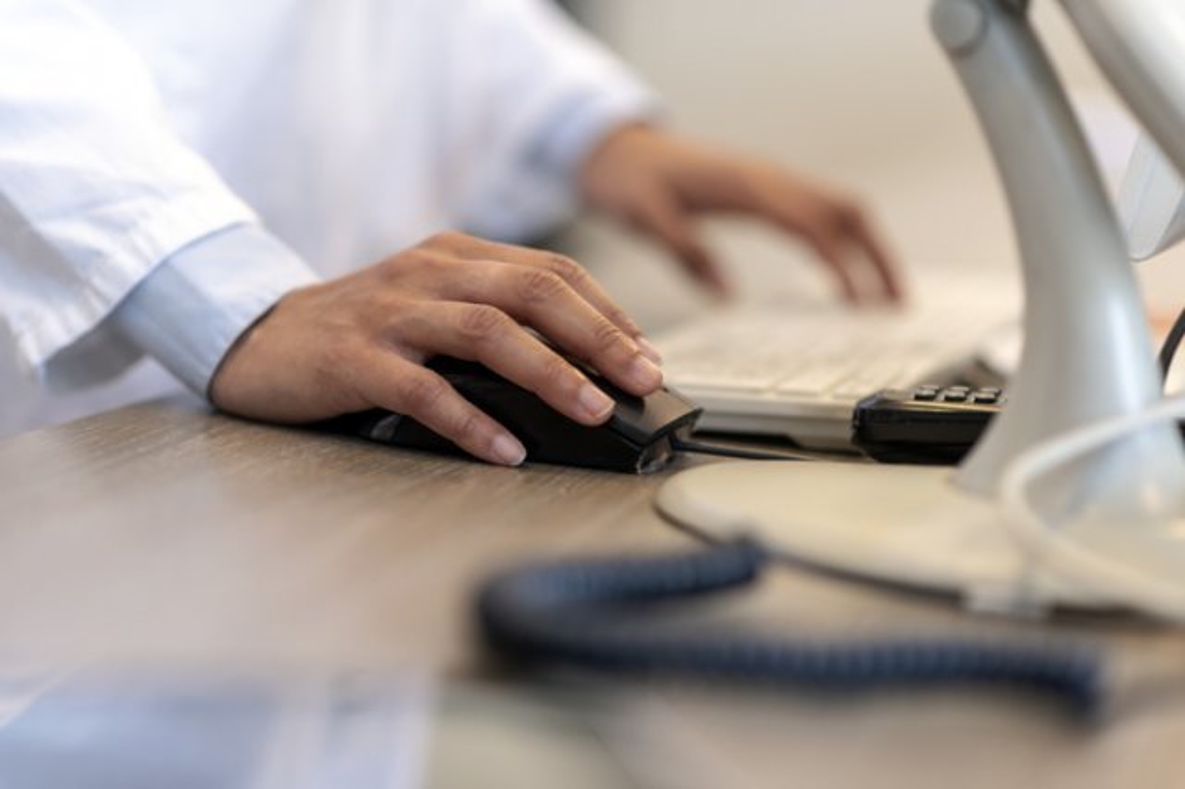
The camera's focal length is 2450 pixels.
Prompt: If you measured from the camera, would the white keyboard or the dark blue phone cord be closer? Reply in plain English.
Response: The closer one is the dark blue phone cord.

Prompt: Estimate the distance between the camera and the black computer mouse. Give it in m. Reply in plain English.
Response: The depth is 0.792 metres.

Prompt: The black computer mouse, length end to end in m? Reply in plain English.
Response: close to 0.118 metres

